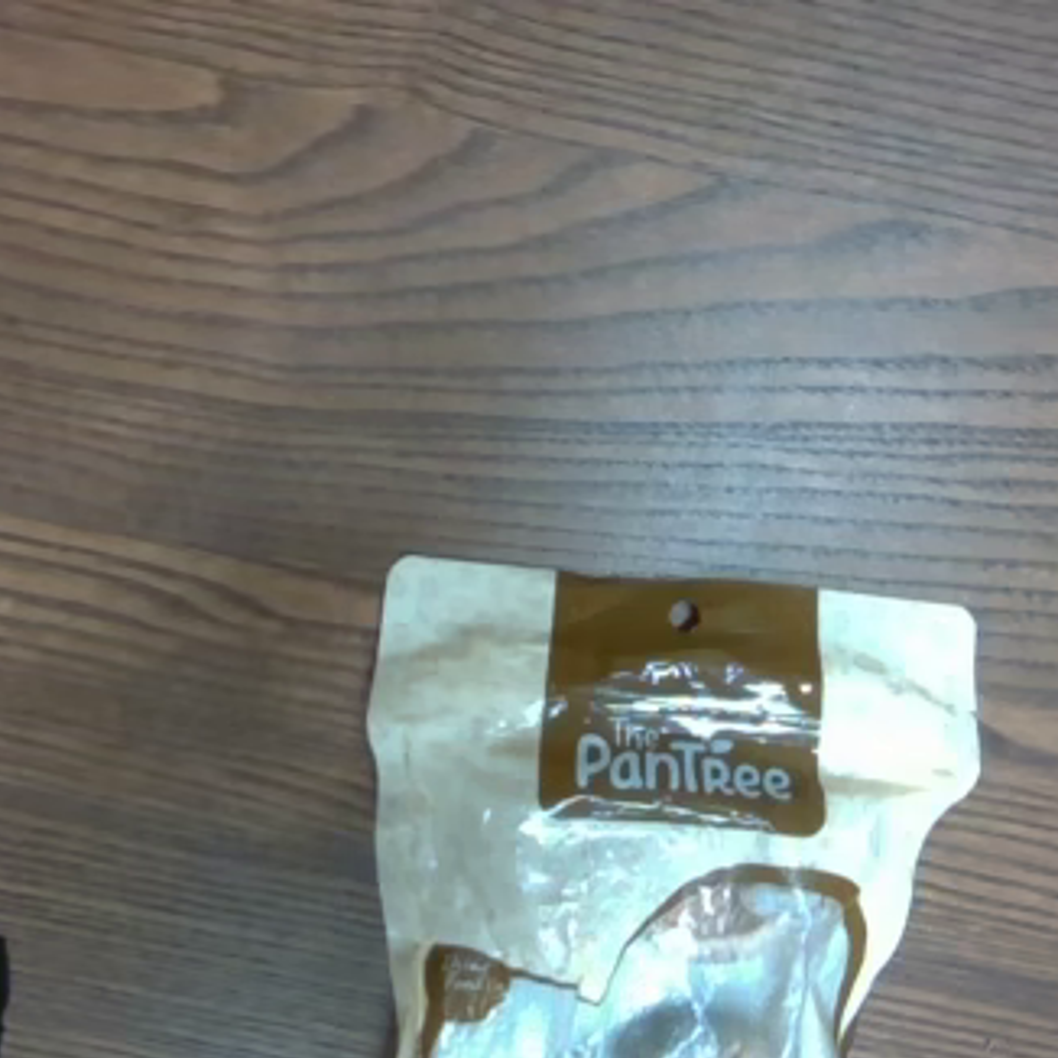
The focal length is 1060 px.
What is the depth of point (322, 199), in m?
0.270
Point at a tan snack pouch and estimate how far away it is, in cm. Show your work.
Position in the image: (676, 748)
Endpoints: (381, 863), (913, 863)
Span in pixels = 913 − 381 = 532 px
True span ≈ 13.9 cm
Distance = focal length × true span / span in pixels = 1060 × 13.9 / 532 = 27.7 cm
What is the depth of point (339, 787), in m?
0.280
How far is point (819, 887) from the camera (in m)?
0.258
